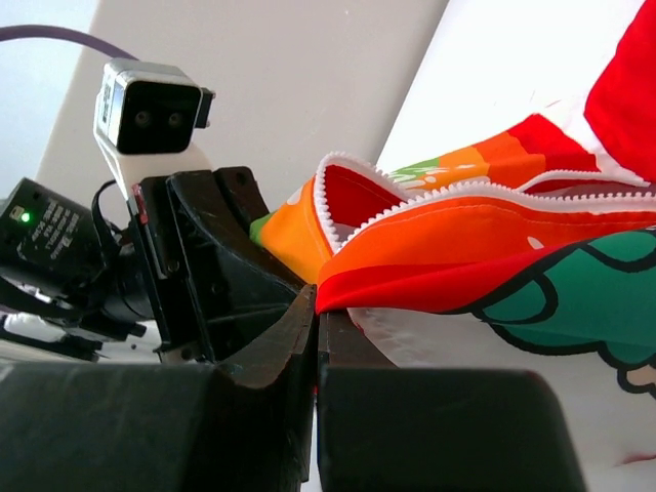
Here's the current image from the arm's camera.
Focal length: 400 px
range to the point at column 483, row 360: 5 in
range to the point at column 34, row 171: 27 in
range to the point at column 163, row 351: 8 in
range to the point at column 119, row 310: 11 in
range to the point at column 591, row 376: 5 in
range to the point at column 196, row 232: 8 in
